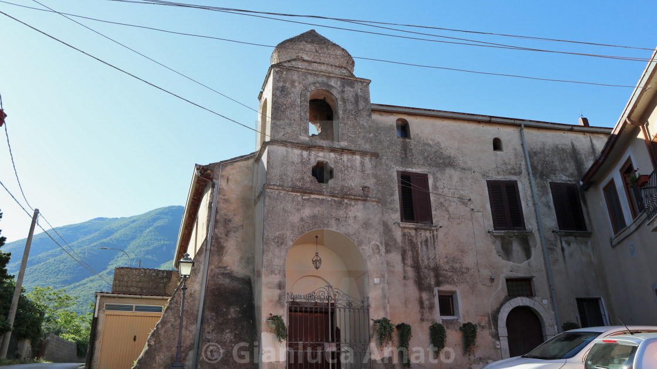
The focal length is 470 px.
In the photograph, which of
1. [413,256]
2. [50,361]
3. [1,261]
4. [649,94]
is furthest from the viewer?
[50,361]

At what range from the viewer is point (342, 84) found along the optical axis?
49.8 ft

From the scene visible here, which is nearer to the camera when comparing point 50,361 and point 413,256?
point 413,256

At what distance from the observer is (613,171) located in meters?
14.6

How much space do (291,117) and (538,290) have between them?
30.2ft

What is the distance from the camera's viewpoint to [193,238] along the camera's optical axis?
18.9 metres

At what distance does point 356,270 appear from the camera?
13242 millimetres

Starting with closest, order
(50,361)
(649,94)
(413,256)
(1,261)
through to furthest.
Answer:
(649,94) < (413,256) < (1,261) < (50,361)

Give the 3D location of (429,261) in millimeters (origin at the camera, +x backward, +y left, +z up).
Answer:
(-14227, -3025, -2328)

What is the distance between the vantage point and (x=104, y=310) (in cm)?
1734

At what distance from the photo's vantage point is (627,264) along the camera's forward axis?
13875mm

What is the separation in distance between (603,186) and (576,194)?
3.70ft

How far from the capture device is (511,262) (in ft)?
48.6

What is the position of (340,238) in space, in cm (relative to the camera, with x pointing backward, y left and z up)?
(-1311, -33, -150)

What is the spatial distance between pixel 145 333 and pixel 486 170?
45.1ft

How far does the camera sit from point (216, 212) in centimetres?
1366

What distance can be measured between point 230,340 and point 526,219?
1004cm

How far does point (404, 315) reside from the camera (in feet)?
43.6

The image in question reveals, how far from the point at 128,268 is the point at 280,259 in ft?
33.0

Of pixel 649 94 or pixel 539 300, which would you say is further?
pixel 539 300

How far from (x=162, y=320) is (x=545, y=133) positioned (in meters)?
14.1

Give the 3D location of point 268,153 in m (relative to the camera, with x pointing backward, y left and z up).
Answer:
(-13.17, 1.66, 0.85)

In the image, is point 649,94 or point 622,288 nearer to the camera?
point 649,94
